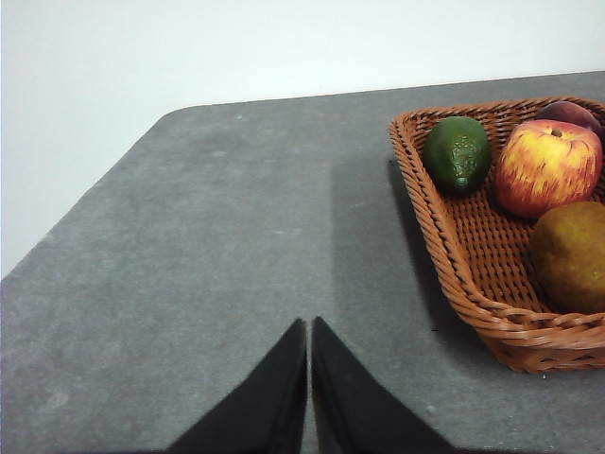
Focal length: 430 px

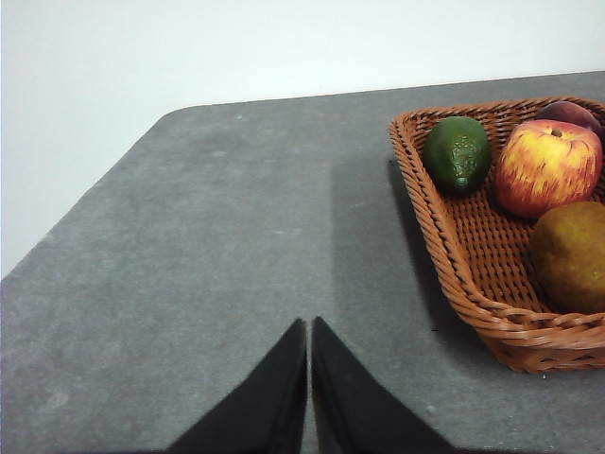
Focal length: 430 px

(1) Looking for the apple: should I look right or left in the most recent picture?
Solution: Right
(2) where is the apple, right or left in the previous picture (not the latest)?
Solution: Right
